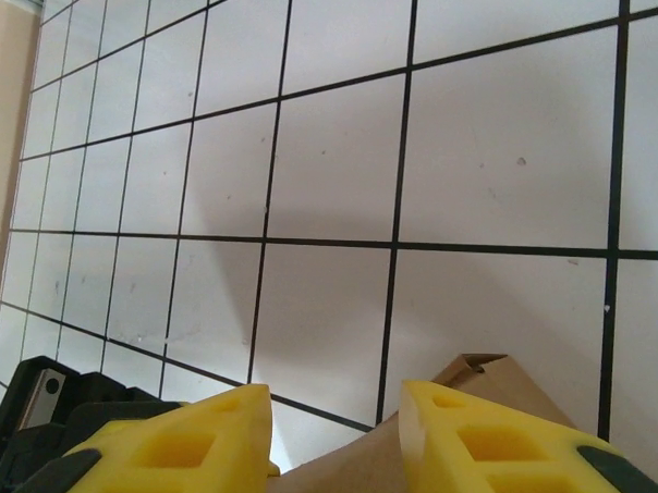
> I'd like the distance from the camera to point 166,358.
34.6 centimetres
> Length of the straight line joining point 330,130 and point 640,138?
16.1 centimetres
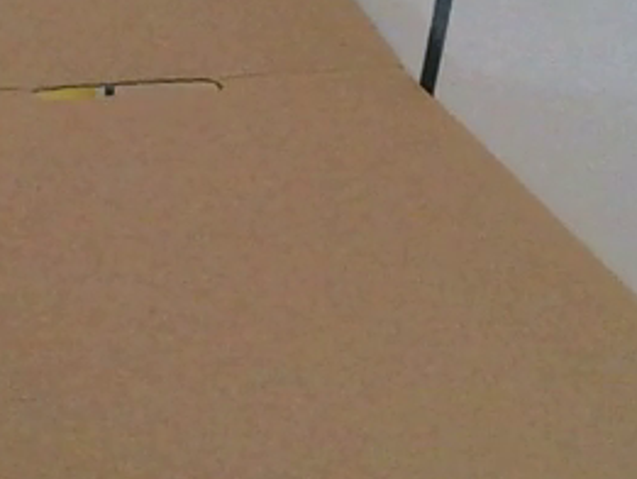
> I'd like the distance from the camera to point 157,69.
16.3 centimetres
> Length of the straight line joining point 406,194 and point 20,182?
7.1 centimetres
